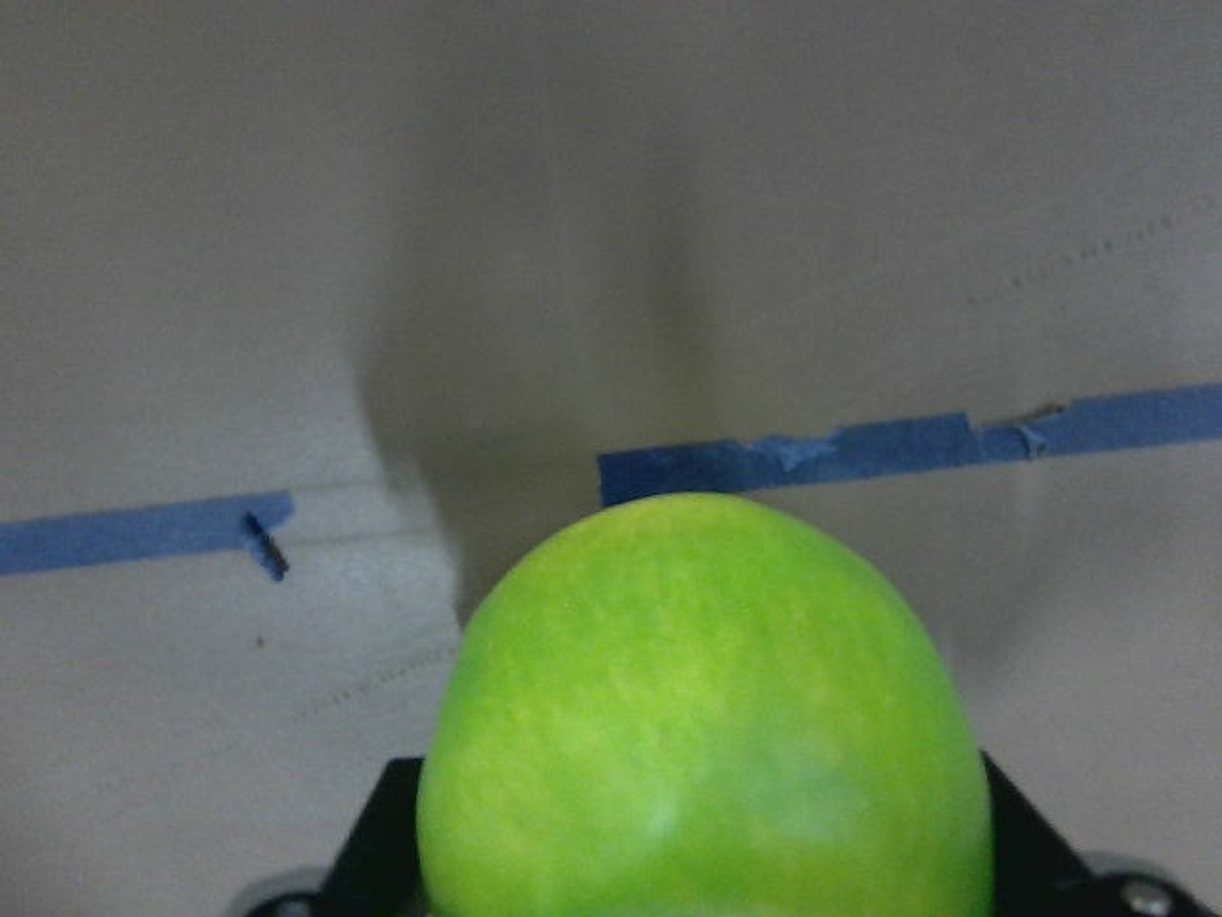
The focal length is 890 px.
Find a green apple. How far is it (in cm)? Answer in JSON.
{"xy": [701, 717], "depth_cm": 11.3}
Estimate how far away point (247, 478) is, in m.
0.145
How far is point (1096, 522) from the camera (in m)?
0.148
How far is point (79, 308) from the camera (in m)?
0.132
